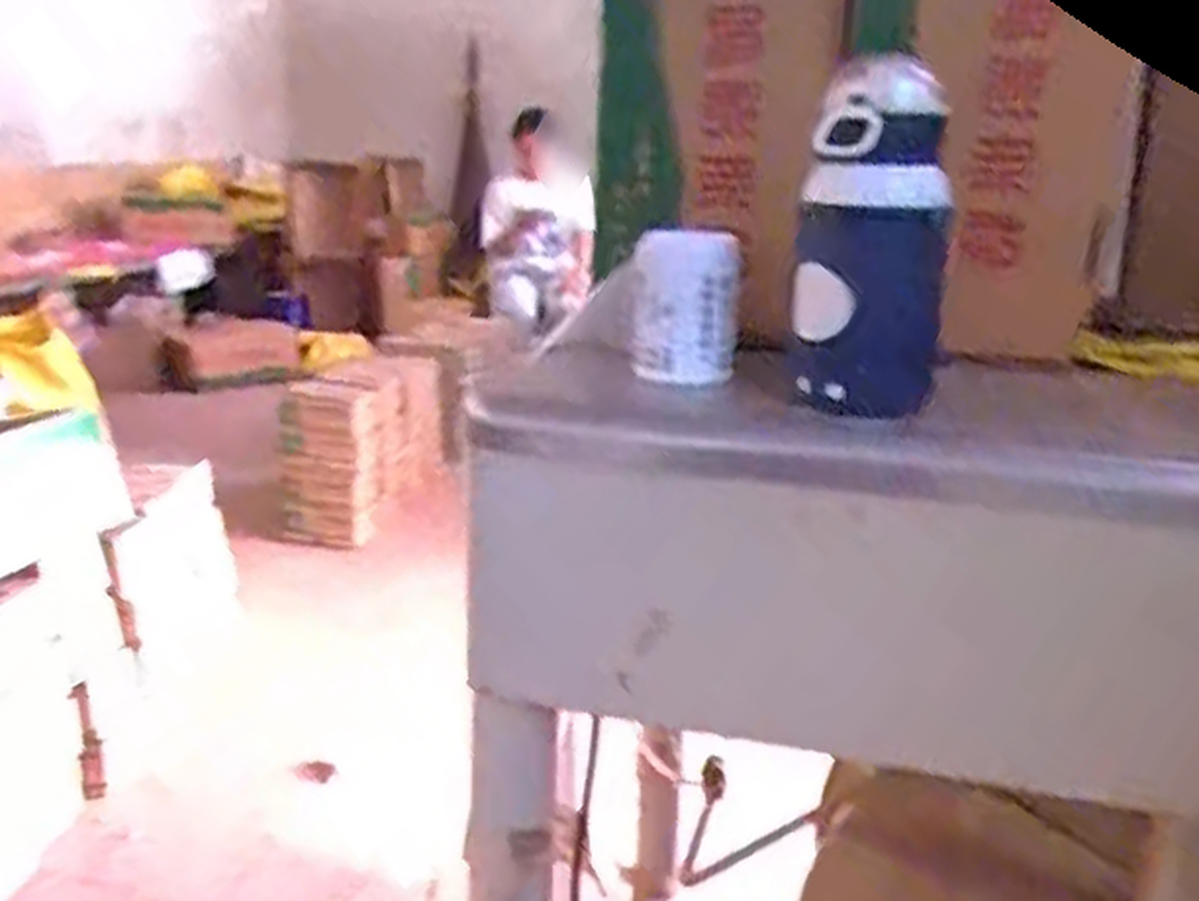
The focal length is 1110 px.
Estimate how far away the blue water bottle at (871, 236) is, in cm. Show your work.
Edges: (887, 53), (857, 415)
Physical span ≈ 20.0 cm
Apparent span = √((887 − 857)² + (415 − 53)²) = 363 px
Distance = focal length × physical span ÷ apparent span = 1110 × 20.0 ÷ 363 = 61.2 cm
